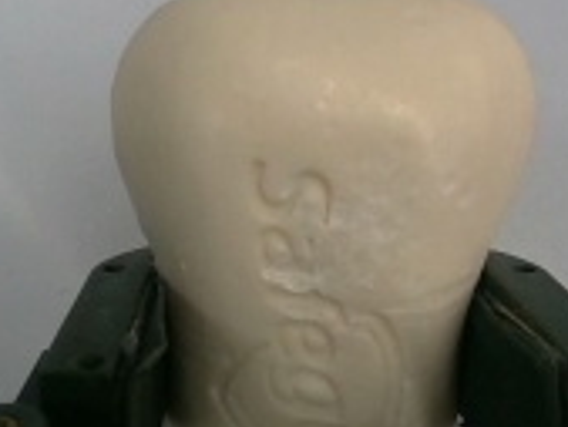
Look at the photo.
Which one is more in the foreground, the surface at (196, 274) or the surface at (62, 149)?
the surface at (196, 274)
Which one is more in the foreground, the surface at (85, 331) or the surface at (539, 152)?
the surface at (85, 331)
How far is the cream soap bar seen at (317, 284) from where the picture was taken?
around 7.9 cm
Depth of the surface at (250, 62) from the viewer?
around 7.6 cm
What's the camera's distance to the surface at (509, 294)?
around 8.8 cm
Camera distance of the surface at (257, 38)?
around 7.7 cm
